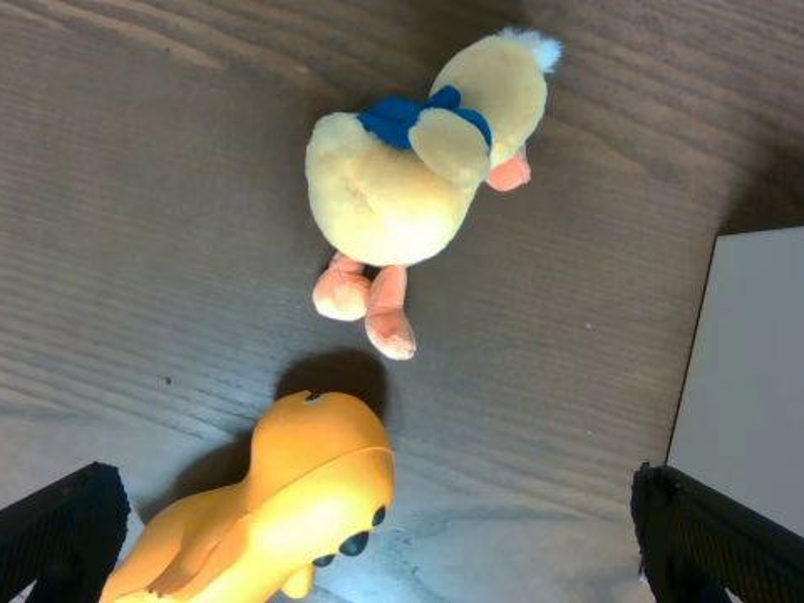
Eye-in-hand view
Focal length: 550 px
Q: Would the hand remain short of the yellow soft toy at column 406, row 156 following a 30 cm forward move along its axis?
A: no
Q: What planar move lines the claw up with the yellow soft toy at column 406, row 156, no forward motion, in cm?
A: right: 1.2 cm and up: 3.1 cm
